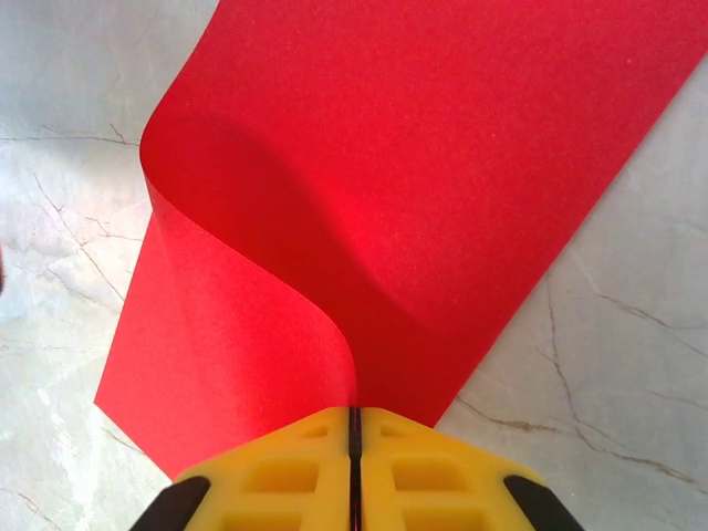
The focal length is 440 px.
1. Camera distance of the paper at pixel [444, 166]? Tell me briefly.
Seen from the camera, the paper at pixel [444, 166] lies at a depth of 8.6 cm.
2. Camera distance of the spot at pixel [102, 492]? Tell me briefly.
Seen from the camera, the spot at pixel [102, 492] lies at a depth of 15.8 cm.
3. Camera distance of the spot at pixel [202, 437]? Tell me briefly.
Seen from the camera, the spot at pixel [202, 437] lies at a depth of 12.8 cm.
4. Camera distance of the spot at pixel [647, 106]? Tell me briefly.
Seen from the camera, the spot at pixel [647, 106] lies at a depth of 7.0 cm.
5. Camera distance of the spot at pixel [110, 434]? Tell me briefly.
Seen from the camera, the spot at pixel [110, 434] lies at a depth of 15.0 cm.
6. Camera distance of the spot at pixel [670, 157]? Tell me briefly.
Seen from the camera, the spot at pixel [670, 157] lies at a depth of 7.1 cm.
